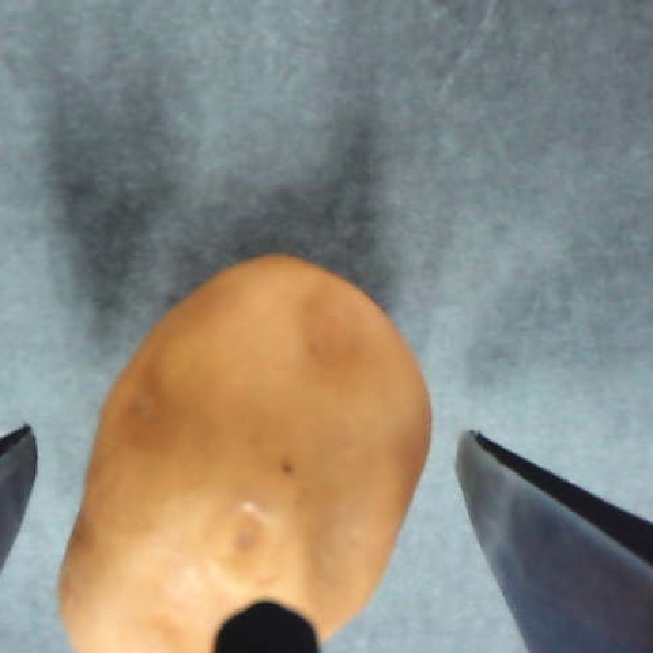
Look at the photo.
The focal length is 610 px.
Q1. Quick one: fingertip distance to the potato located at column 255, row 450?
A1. I estimate 3 cm.

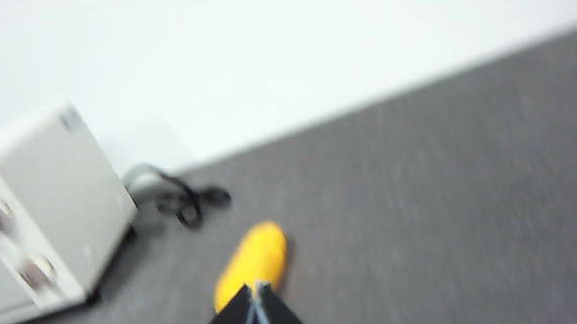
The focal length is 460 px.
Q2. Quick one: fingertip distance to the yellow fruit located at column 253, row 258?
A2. I estimate 30 cm.

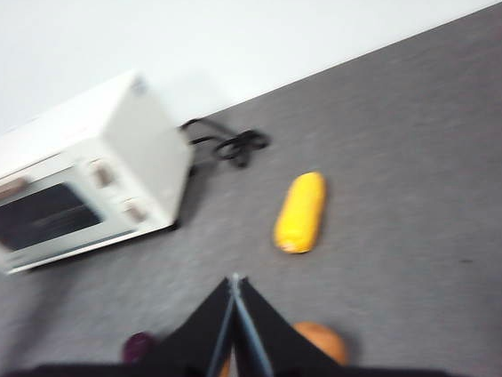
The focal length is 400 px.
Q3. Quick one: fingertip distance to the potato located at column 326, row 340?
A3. I estimate 24 cm.

